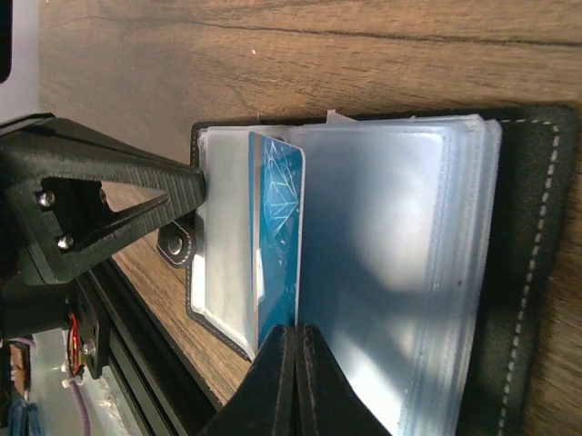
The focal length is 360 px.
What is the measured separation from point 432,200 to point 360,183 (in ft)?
0.07

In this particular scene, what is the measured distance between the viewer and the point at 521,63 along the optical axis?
80 mm

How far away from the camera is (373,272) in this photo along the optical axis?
0.324ft

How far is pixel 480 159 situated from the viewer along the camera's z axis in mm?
77

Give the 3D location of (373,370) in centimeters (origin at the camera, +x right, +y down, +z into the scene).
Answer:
(2.4, 4.3, 10.0)

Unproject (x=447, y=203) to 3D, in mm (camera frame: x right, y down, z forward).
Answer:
(37, -3, 82)

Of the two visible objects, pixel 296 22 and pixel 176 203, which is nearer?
pixel 296 22

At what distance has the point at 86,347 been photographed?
0.31 meters

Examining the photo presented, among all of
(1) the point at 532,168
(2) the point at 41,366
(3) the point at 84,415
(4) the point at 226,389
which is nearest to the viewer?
(1) the point at 532,168

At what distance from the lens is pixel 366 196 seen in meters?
0.10

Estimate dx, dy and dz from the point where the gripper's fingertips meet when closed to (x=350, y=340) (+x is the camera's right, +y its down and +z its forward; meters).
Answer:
(0.017, 0.002, 0.010)

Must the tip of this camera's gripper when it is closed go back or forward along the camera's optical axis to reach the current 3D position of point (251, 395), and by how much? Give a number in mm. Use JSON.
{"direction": "back", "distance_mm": 37}

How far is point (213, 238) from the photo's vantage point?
0.16m

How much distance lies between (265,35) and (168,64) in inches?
3.43

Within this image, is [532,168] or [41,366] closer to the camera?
[532,168]

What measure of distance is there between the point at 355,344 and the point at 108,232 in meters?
0.12

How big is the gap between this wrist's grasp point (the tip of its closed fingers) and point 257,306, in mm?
16

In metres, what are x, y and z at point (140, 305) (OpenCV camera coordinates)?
(-0.111, 0.066, 0.264)

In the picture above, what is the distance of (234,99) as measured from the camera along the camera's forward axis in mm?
159

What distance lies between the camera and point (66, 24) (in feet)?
1.18

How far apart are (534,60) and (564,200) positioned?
0.03 m

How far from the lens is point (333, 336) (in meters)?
0.11

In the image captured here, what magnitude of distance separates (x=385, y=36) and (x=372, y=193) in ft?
0.15

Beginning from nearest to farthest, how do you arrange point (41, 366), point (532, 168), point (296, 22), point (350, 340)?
point (532, 168)
point (350, 340)
point (296, 22)
point (41, 366)

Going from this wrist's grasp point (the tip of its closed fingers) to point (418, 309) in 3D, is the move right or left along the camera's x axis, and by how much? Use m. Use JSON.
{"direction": "right", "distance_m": 0.031}

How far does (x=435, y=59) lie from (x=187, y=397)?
22.2cm

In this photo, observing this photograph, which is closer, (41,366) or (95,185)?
(95,185)
